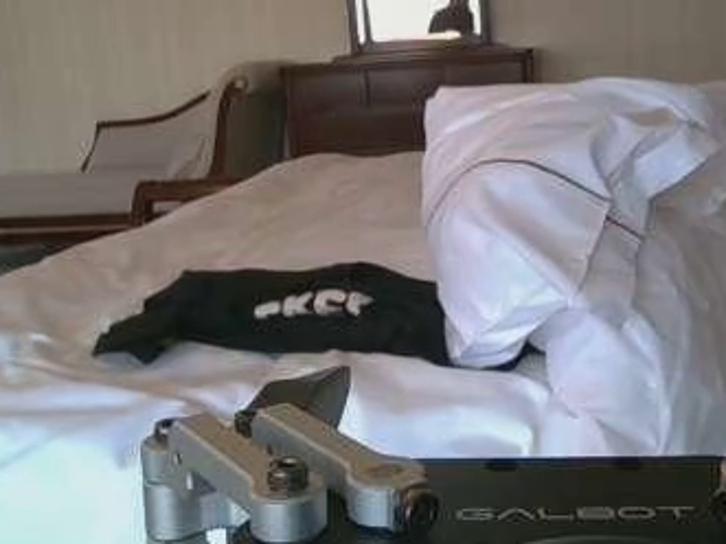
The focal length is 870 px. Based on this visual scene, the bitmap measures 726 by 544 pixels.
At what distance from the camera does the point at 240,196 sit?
1.88 meters

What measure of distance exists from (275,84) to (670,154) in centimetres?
326.1

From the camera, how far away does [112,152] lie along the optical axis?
460.2 cm

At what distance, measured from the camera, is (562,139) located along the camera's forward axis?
806mm

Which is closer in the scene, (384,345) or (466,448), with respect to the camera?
(466,448)

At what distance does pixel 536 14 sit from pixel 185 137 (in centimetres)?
185.1

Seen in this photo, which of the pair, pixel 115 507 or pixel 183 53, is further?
pixel 183 53

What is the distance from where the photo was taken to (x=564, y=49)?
3995 mm

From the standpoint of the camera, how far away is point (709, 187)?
98.6 cm

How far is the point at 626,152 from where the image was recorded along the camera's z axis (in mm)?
794

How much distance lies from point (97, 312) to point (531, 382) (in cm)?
63.9

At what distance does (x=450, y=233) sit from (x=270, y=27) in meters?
3.76

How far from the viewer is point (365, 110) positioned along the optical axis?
3.86 meters

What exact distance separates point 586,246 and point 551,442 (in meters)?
0.16

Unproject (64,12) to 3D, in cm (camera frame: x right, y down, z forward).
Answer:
(-151.9, -134.6, 460.5)

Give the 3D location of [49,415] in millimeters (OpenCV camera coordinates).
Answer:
(-276, 126, 842)

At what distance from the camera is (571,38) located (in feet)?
13.03

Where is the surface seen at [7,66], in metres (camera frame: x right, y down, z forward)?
(-1.844, -1.089, 4.770)

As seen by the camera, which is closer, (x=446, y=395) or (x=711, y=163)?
(x=446, y=395)

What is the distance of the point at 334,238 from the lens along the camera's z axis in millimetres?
1421

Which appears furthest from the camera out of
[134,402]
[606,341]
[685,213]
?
[685,213]

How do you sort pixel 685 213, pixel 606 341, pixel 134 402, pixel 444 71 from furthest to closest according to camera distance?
pixel 444 71, pixel 685 213, pixel 134 402, pixel 606 341

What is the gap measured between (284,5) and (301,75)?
60.4 cm
